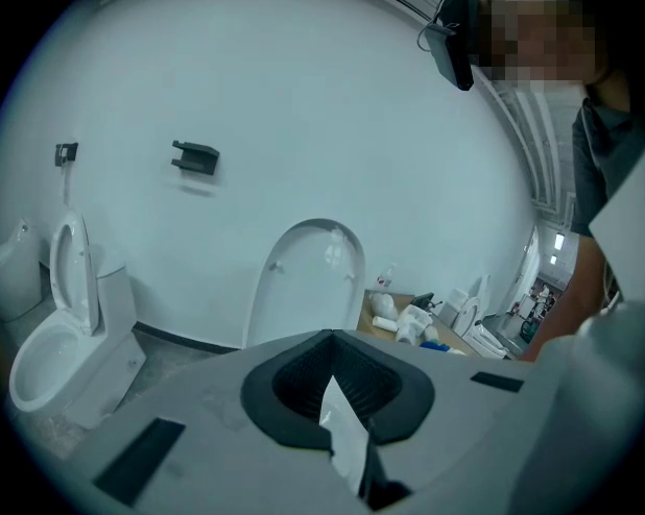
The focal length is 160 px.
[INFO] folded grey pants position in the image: Not in the image.
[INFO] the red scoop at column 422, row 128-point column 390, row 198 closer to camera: No red scoop in this image.
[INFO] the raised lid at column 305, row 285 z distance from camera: 50.1 centimetres.
